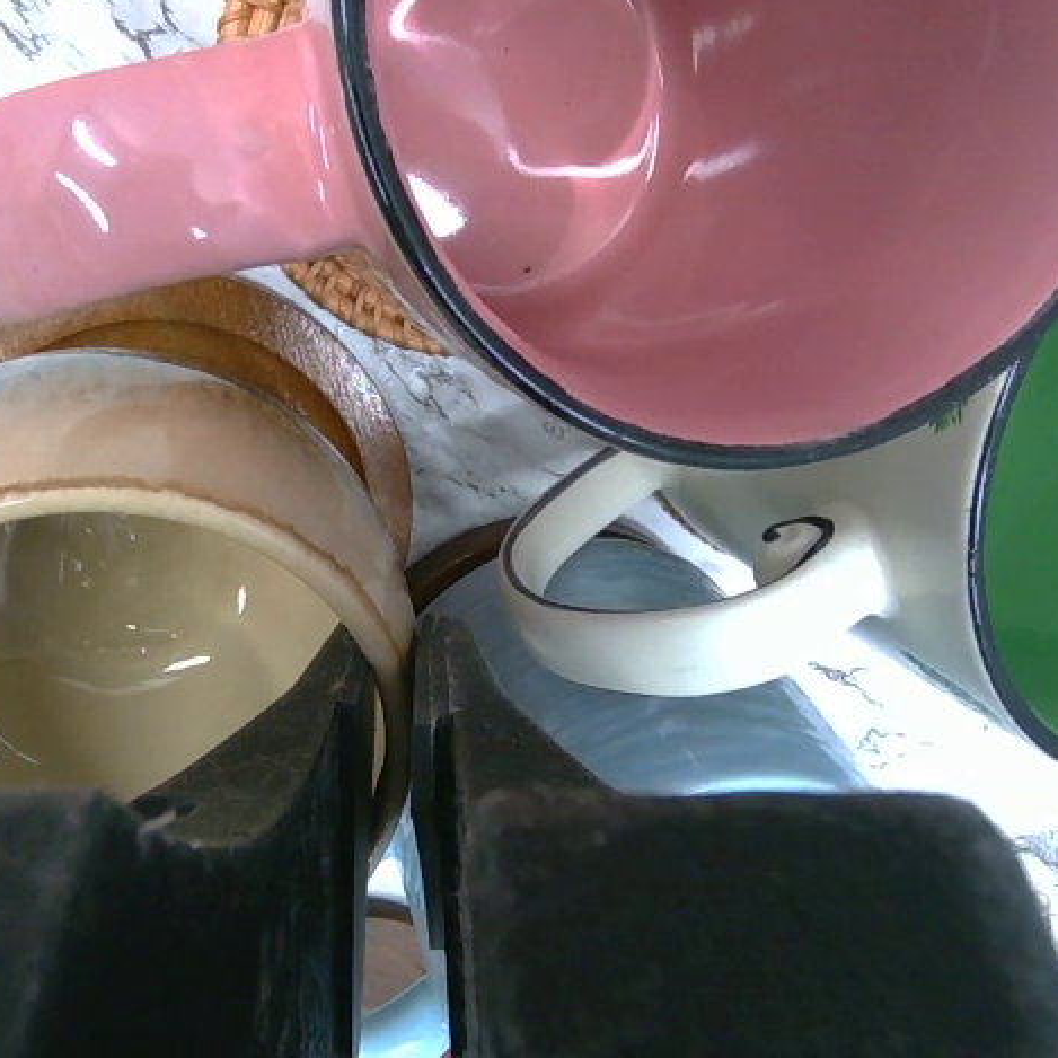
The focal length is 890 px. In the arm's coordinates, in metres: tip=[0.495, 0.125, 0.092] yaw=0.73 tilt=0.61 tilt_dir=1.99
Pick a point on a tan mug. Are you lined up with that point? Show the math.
Tan mug: pixel (89, 556)
Going straight down, the gripper lands at: (351, 520)
Gap right in the picture ≈ -0.056 m
Gap up in the picture ≈ 0.002 m
Picture right, in the arm's axes = (cos(yaw), sin(yaw)) = (cos(0.73), sin(0.73)) = (0.745, 0.667)
Picture up, in the arm's axes = (-sin(yaw), cos(yaw)) = (-0.667, 0.745)
Move = gap right × picture right + gap up × picture up = -0.056 × (0.745, 0.667) + 0.002 × (-0.667, 0.745) = (-0.043, -0.036) m
New position = tip + move = (0.495, 0.125) + (-0.043, -0.036) = (0.452, 0.089) m
Length of the move = √((-0.043)² + (-0.036)²) = 0.056 m
Lined up (within 0.02 m)? 0.056 ≥ 0.02, so no
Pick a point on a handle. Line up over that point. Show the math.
Handle: pixel (80, 190)
Going straight down, the gripper lands at: (351, 520)
Gap right in the picture ≈ -0.037 m
Gap up in the picture ≈ 0.067 m
Picture right, in the arm's axes = (cos(yaw), sin(yaw)) = (cos(0.73), sin(0.73)) = (0.745, 0.667)
Picture up, in the arm's axes = (-sin(yaw), cos(yaw)) = (-0.667, 0.745)
Move = gap right × picture right + gap up × picture up = -0.037 × (0.745, 0.667) + 0.067 × (-0.667, 0.745) = (-0.072, 0.025) m
New position = tip + move = (0.495, 0.125) + (-0.072, 0.025) = (0.423, 0.150) m
Length of the move = √((-0.072)² + 0.025²) = 0.076 m
Lined up before the move (within 0.02 m)? 0.076 ≥ 0.02, so no
